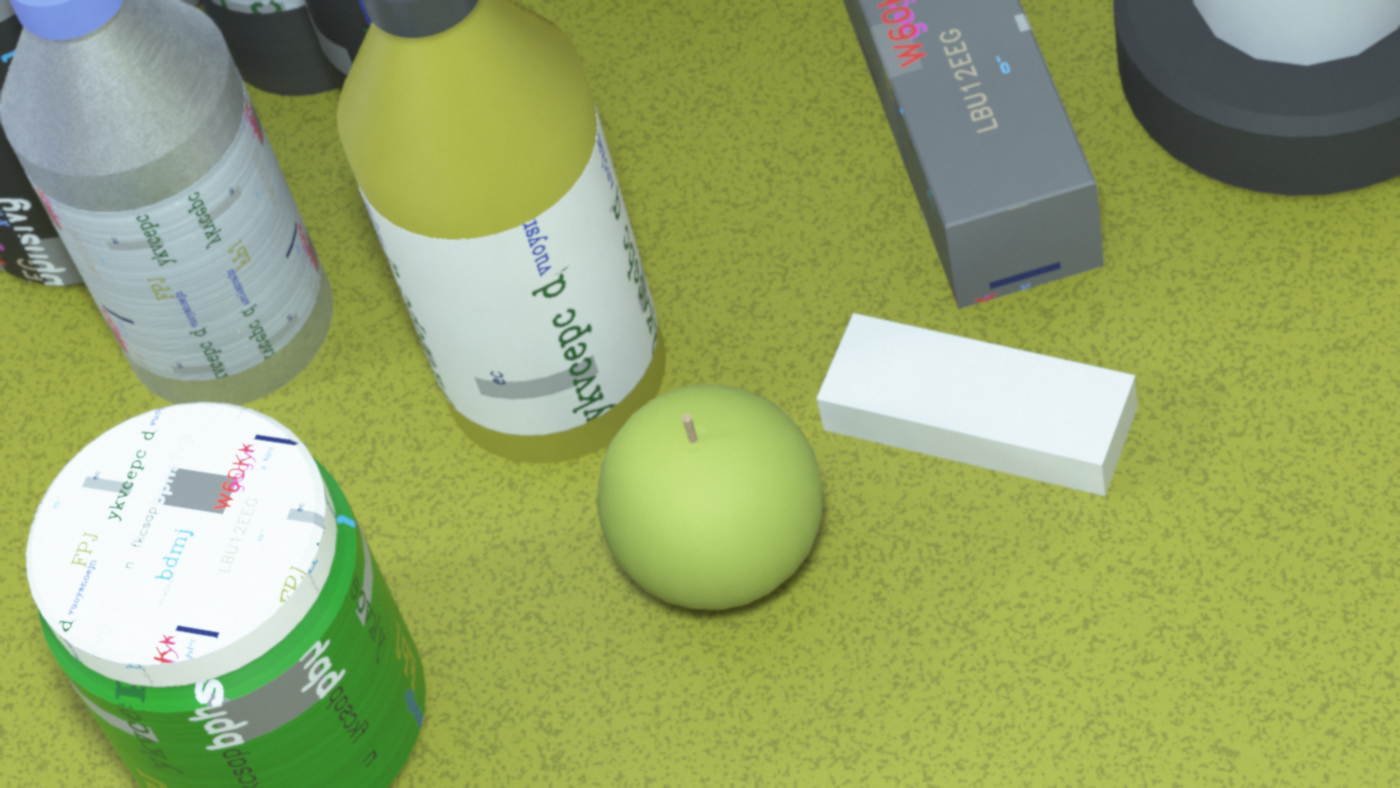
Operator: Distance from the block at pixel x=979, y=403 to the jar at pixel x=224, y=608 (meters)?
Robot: 0.22
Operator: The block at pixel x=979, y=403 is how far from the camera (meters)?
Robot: 0.86
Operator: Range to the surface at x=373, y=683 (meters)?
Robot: 0.81
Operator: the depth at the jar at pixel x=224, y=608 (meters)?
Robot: 0.76
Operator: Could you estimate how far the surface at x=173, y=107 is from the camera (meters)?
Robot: 0.83
